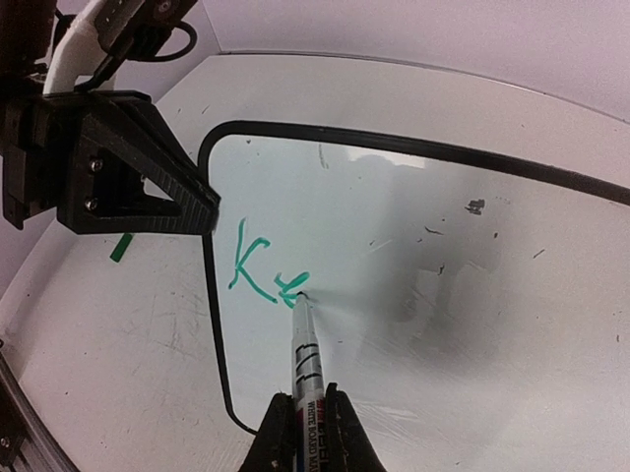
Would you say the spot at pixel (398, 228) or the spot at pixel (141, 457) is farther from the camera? spot at pixel (141, 457)
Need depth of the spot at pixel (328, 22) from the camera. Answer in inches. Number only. 20.9
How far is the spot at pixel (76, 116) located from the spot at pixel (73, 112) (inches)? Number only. 0.1
